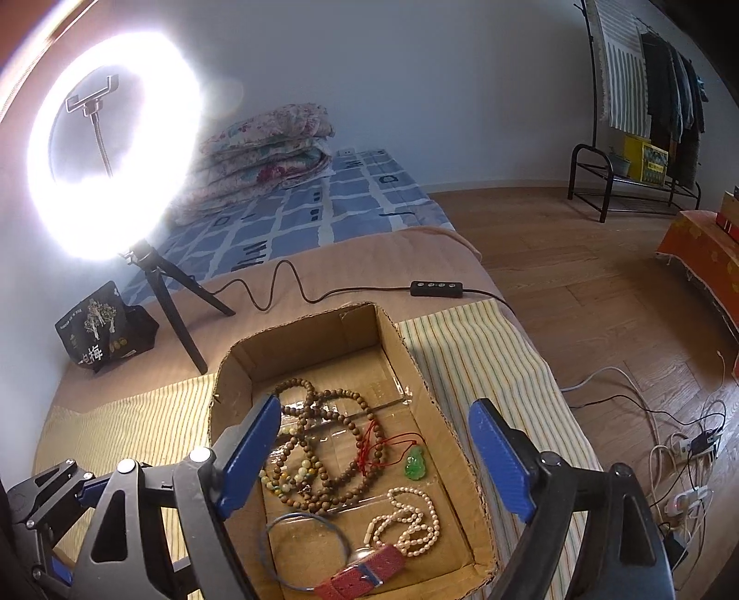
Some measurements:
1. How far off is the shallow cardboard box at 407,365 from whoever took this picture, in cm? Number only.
23.6
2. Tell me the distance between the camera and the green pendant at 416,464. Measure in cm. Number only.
21.2
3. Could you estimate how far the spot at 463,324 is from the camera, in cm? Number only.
32.0
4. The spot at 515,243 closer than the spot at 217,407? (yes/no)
no
